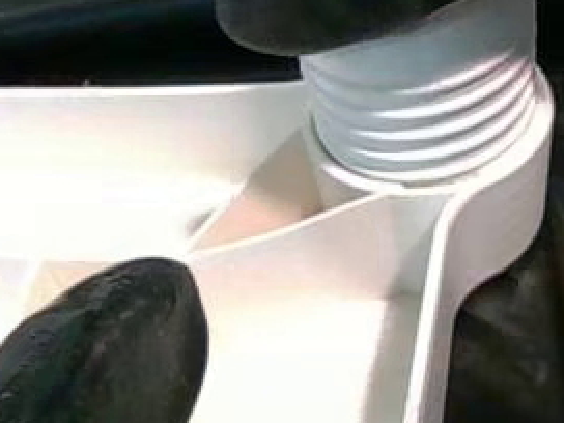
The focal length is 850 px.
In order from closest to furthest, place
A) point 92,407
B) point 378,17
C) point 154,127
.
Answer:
point 92,407
point 378,17
point 154,127

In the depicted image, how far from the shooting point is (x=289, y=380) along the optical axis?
0.589ft

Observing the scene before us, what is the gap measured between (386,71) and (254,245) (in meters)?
0.043

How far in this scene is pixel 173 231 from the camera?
0.205m

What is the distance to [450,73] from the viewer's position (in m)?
0.152

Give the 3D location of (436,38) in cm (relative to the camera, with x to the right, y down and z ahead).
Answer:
(2.7, -3.0, 14.5)

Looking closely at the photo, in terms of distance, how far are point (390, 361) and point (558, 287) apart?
0.042 m

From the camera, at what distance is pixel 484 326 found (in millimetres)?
182

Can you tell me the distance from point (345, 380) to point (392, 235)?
31 mm

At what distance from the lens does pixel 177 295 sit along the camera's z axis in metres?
0.096

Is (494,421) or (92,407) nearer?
(92,407)

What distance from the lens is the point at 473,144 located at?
6.42 inches

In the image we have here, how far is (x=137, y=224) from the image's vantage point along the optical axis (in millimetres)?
209

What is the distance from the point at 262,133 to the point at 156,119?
2.7cm

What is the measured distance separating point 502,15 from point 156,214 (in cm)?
10.3

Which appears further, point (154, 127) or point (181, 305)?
point (154, 127)

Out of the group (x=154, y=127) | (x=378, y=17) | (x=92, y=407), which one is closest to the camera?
(x=92, y=407)

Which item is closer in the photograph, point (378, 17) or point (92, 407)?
point (92, 407)

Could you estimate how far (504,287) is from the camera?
18.7 cm

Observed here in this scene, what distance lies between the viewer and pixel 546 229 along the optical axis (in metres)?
0.194

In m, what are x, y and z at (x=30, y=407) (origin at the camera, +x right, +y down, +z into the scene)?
(-0.020, 0.015, 0.071)

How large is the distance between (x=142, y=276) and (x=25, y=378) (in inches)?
0.88

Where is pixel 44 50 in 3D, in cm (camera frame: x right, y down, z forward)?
(-7.1, -4.9, 26.2)
